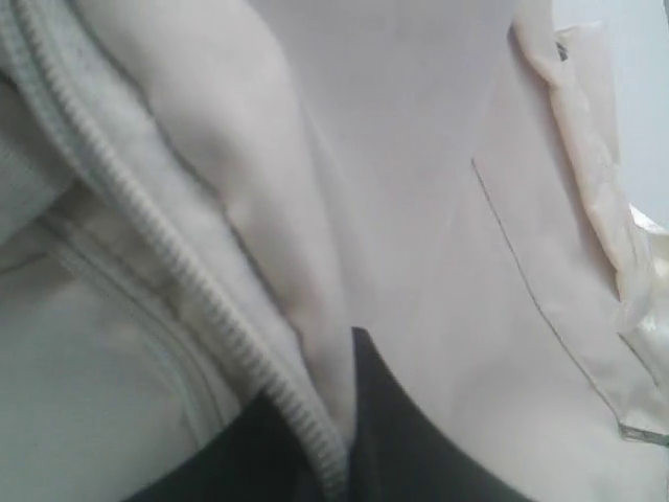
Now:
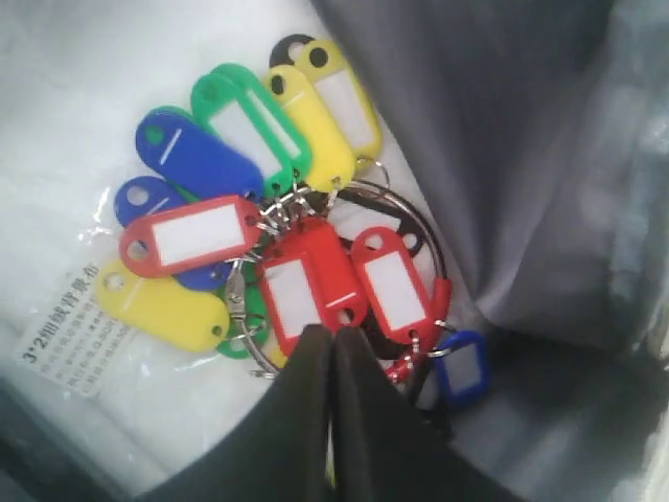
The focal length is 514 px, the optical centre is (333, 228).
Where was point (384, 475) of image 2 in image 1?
on the gripper
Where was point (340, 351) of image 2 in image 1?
on the gripper
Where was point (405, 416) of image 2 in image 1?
on the gripper
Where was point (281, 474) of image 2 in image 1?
on the gripper
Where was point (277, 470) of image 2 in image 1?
on the gripper
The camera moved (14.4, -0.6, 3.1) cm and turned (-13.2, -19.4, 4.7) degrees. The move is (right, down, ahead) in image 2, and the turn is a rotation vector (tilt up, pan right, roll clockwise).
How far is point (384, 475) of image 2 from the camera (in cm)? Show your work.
In image 1: it moves with the camera, so can't triangulate
Depth ≈ 6.4 cm
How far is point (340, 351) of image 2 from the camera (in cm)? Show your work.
In image 1: it moves with the camera, so can't triangulate
Depth ≈ 10.1 cm
